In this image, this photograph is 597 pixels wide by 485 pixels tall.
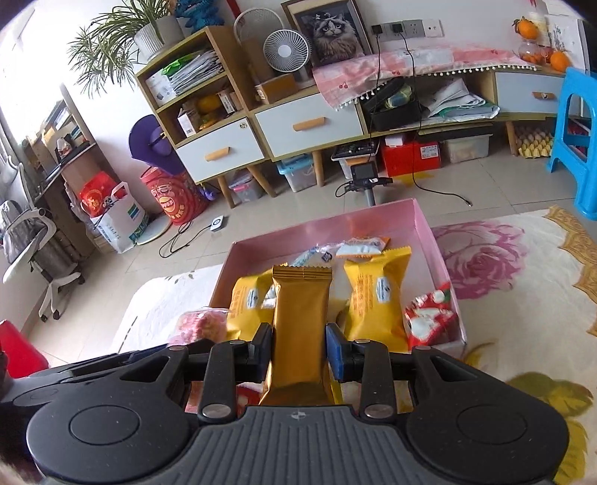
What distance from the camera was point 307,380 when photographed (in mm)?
120

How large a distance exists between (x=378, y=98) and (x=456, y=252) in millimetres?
749

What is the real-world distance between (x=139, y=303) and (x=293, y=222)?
67.9 cm

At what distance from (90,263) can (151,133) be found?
126.9cm

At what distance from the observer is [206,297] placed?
38.7 centimetres

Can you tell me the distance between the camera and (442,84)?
78.1 cm

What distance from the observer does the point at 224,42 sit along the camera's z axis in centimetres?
75.1

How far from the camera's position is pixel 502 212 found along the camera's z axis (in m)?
0.693

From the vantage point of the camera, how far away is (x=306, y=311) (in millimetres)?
138

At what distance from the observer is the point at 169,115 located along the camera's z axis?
0.968 meters

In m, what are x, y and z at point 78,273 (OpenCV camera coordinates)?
(-1.557, 0.067, 1.486)

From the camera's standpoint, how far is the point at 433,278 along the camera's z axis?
0.265 metres

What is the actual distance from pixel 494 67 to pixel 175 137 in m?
1.291

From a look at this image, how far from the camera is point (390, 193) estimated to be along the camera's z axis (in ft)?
3.089

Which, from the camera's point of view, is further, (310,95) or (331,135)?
(331,135)

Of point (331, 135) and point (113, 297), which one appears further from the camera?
point (113, 297)

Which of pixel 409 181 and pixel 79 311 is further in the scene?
pixel 79 311

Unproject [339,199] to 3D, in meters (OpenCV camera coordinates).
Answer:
(0.148, -0.246, 1.029)

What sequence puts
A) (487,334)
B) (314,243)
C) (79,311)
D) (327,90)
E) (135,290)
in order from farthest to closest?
1. (79,311)
2. (135,290)
3. (327,90)
4. (314,243)
5. (487,334)

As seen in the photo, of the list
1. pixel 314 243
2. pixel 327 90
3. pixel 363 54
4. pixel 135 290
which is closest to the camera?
pixel 314 243

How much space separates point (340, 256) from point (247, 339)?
0.130m

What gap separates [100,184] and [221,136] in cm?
89.0

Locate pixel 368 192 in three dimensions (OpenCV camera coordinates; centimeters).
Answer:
(22.1, -23.2, 86.8)
